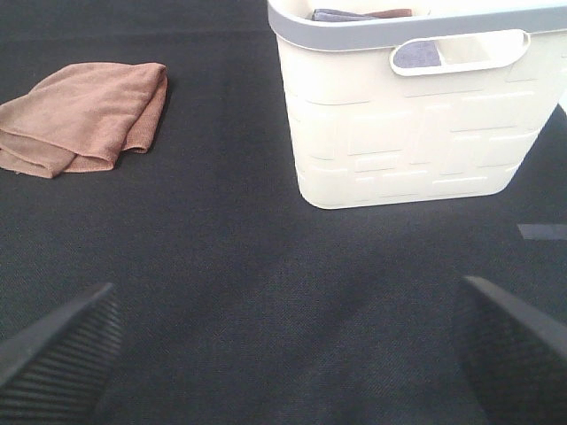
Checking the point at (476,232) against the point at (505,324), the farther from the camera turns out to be the point at (476,232).
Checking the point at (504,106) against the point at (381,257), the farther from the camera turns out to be the point at (381,257).
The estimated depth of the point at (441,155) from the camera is 0.374 meters.
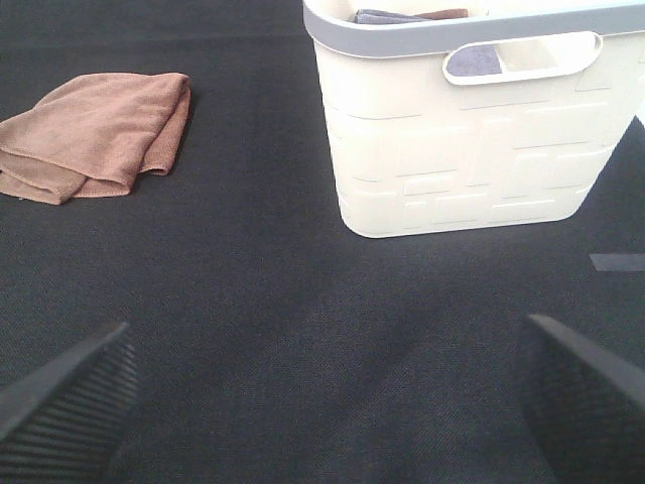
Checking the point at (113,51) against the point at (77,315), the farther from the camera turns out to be the point at (113,51).
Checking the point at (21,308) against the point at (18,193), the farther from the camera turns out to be the point at (18,193).
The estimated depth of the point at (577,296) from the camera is 0.383 meters.
